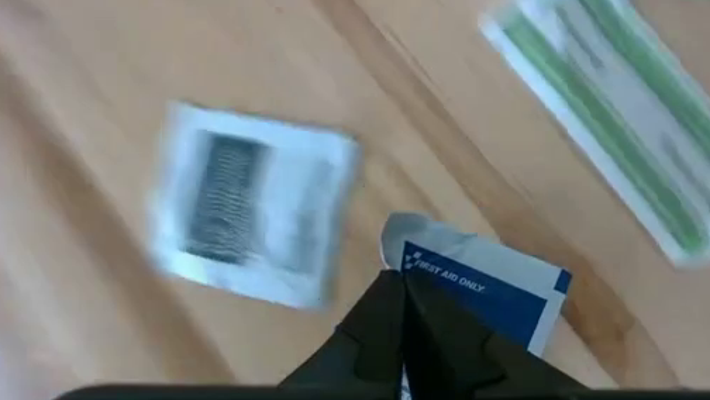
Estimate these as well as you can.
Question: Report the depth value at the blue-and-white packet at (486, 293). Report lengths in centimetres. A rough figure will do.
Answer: Roughly 12 cm.

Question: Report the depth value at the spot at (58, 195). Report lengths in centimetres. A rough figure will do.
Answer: Roughly 14 cm.

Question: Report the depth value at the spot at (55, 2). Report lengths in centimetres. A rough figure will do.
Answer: Roughly 15 cm.

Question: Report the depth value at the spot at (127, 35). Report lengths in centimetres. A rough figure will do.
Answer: Roughly 14 cm.

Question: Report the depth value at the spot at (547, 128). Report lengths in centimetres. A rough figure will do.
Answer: Roughly 13 cm.

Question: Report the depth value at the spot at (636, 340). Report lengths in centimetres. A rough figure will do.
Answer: Roughly 12 cm.

